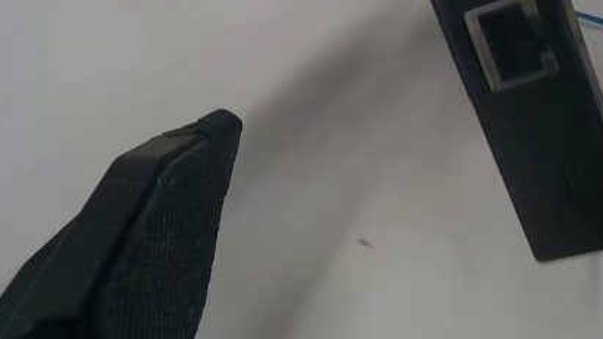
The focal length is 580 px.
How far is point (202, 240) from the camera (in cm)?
8.4
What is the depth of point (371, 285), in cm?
21.1
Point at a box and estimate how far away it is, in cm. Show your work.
Pixel: (535, 103)
Edges: (475, 111), (594, 70)
Span in pixels = √((594 - 475)² + (111 - 70)²) = 126 px
True span ≈ 2.3 cm
Distance from the camera = focal length · true span / span in pixels = 580 · 2.3 / 126 = 10.6 cm
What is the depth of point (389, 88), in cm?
29.3
